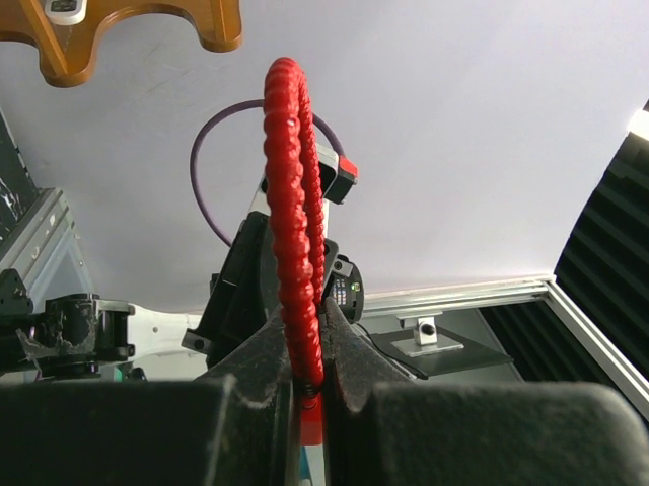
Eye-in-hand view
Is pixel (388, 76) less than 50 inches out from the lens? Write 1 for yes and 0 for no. 1
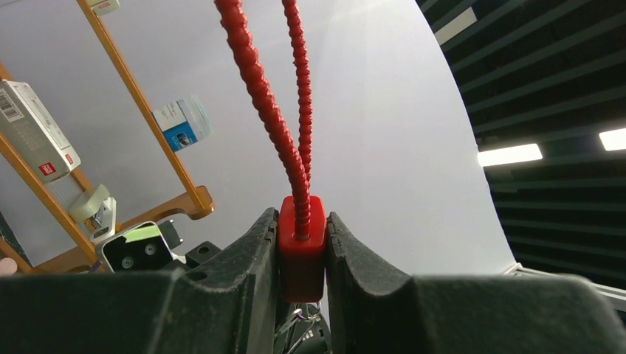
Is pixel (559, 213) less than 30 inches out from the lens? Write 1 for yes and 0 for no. 0
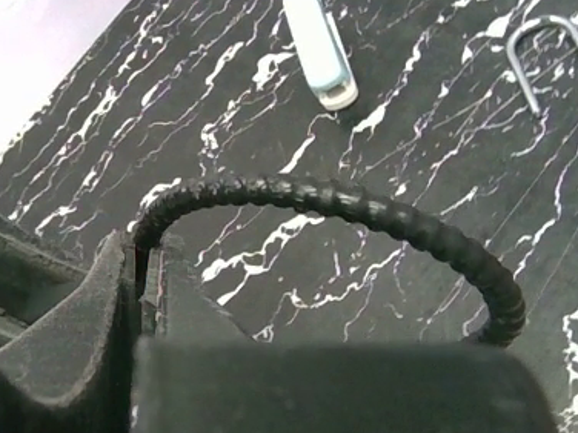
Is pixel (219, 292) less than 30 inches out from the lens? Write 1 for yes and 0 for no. 1
